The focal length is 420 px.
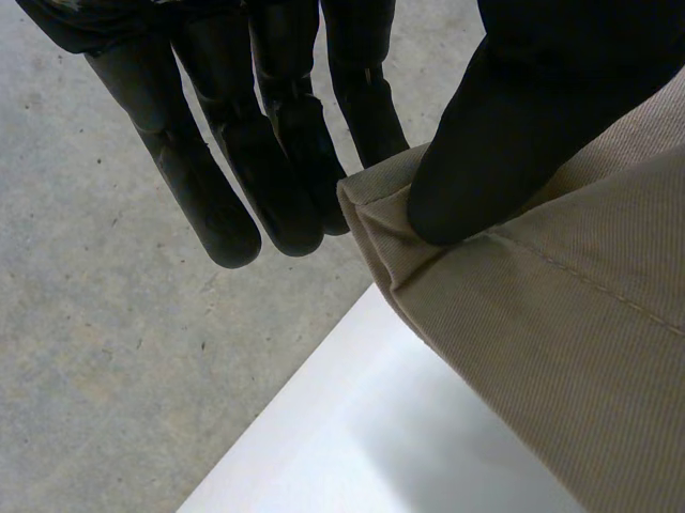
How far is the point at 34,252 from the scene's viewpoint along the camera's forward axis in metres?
0.426

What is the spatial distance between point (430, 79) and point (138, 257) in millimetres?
432

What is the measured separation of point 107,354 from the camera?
1.440 feet

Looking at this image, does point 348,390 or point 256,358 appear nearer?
point 348,390

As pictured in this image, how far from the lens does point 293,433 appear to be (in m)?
0.352

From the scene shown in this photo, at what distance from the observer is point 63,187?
17.22 inches

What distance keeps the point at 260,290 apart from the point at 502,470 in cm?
36.7

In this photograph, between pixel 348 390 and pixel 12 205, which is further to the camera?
pixel 12 205

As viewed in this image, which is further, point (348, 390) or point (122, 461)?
point (122, 461)

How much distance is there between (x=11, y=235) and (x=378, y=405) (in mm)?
407

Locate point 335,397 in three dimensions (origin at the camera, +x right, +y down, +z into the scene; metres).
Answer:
(-0.006, 0.111, 0.338)

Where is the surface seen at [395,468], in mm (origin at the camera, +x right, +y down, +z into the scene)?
(26, 104, 208)

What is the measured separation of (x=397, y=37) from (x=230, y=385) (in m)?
0.488

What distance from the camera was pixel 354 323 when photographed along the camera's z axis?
0.448 metres

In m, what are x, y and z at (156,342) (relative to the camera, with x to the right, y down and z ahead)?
(-0.202, 0.090, 0.453)

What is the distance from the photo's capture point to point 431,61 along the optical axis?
0.569 meters

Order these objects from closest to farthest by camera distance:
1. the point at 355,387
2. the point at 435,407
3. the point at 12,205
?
the point at 435,407
the point at 355,387
the point at 12,205

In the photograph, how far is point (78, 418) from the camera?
428 millimetres

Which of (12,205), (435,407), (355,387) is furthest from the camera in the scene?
(12,205)

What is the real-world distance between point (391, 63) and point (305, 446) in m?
0.474

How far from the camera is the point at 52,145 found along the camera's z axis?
1.434 feet

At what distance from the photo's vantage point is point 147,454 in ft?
1.454

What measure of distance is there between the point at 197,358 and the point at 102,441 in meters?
0.124
